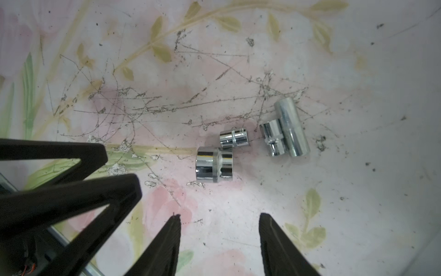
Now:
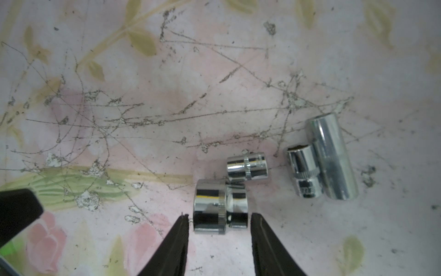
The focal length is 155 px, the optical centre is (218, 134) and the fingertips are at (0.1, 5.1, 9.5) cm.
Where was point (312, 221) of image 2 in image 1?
[283, 178]
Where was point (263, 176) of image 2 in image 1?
[245, 143]
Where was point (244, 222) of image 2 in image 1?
[230, 173]
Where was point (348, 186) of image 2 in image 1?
[301, 146]
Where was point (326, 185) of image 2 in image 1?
[288, 148]
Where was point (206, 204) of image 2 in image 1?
[203, 160]
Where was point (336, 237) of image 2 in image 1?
[300, 190]
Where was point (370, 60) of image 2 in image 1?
[318, 62]
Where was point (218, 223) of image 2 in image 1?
[212, 174]
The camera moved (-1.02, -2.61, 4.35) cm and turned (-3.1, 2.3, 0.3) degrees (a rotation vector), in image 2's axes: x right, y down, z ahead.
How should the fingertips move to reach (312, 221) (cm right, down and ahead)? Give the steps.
Match in image 1: (283, 178)
Lens distortion: small
Without the rotation = (283, 178) rotated by (3.1, -2.3, -0.3) degrees = (275, 168)
Parallax in y = 168 - 221 = -53 px
Pixels from centre = 168 - 134 = 34 px
Depth = (focal length * move down - pixels from centre * move ahead) / parallax = (155 * (-2.61) - 34 * 4.35) / (-53) = (-404.55 - 147.9) / (-53) = -552.45 / (-53) = 10.4 cm
Right of the camera: about 6.4 cm
Down from the camera: about 5.4 cm
Offset = (right, down, depth) - fingertips = (6.4, 5.4, 10.4) - (0.1, 5.1, 9.5) = (6.3, 0.3, 0.9) cm
Is that point where the fingertips would close? no
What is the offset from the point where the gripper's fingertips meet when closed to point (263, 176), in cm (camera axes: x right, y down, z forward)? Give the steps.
Match in image 1: (245, 143)
Lens distortion: small
Without the rotation = (245, 143) rotated by (3.1, -2.3, -0.3) degrees = (239, 134)
Parallax in y = 134 - 176 = -42 px
Pixels from centre = 134 - 134 = 0 px
Depth = (focal length * move down - pixels from centre * move ahead) / parallax = (155 * (-2.61) - 0 * 4.35) / (-42) = (-404.55 - 0) / (-42) = -404.55 / (-42) = 9.6 cm
Right of the camera: about 2.8 cm
Down from the camera: about 2.4 cm
Offset = (right, down, depth) - fingertips = (2.8, 2.4, 9.6) - (0.1, 5.1, 9.5) = (2.7, -2.7, 0.1) cm
Is that point where the fingertips would close? no
